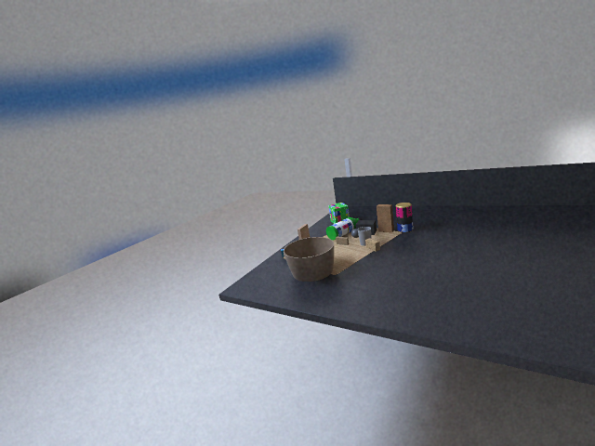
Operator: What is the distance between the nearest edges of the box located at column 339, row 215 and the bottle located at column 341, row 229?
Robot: 3.2 in
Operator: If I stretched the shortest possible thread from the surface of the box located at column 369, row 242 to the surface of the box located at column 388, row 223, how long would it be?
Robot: 6.2 in
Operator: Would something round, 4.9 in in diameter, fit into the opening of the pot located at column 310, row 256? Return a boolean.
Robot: true
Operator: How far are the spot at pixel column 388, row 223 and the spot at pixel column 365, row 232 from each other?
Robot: 6.5 in
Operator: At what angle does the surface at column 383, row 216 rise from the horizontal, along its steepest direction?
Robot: 90 degrees
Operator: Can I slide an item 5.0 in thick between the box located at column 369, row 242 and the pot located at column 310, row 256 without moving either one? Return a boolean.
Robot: true
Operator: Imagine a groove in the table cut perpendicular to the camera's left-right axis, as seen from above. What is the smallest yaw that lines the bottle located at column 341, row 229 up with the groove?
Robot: 56 degrees
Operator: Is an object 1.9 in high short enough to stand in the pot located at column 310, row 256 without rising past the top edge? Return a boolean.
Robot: true
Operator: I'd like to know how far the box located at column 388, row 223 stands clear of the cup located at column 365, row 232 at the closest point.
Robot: 4.4 in
